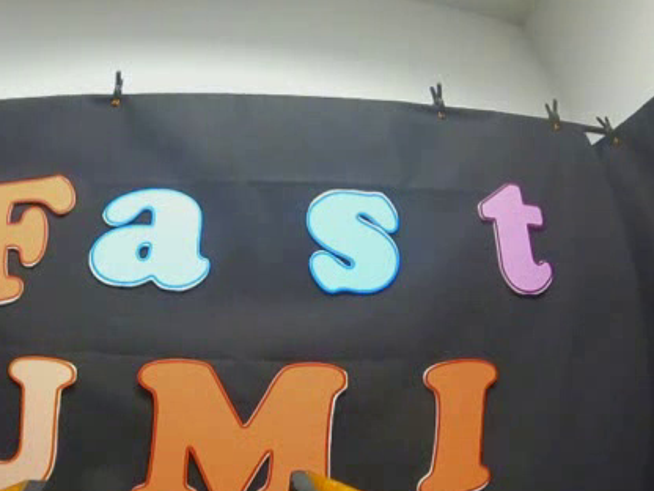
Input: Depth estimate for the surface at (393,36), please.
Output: 202.1 centimeters
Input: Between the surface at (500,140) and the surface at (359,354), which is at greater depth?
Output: The surface at (500,140)
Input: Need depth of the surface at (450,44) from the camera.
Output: 211.0 centimeters
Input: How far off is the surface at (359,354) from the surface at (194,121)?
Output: 50.2 centimeters
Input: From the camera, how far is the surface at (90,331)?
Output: 62.0 centimeters
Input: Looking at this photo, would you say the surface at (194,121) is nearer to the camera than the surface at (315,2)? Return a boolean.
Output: True
